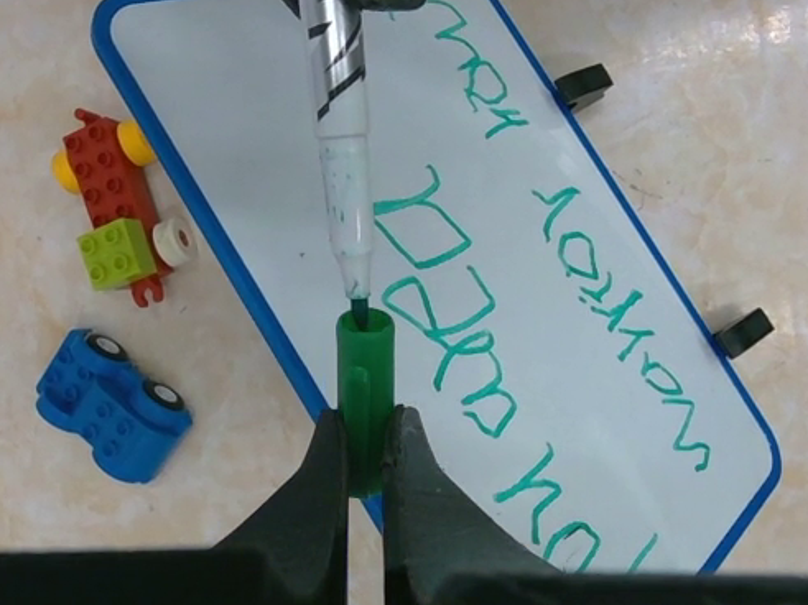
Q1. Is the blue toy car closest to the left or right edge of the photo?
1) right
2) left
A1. 2) left

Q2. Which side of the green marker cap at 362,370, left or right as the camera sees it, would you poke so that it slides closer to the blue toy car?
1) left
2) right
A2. 2) right

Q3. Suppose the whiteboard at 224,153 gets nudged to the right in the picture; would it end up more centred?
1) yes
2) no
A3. 1) yes

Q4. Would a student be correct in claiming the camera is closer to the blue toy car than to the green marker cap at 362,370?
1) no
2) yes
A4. 1) no

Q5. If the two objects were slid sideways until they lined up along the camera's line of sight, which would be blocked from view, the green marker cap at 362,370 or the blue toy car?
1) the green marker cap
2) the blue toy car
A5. 2) the blue toy car

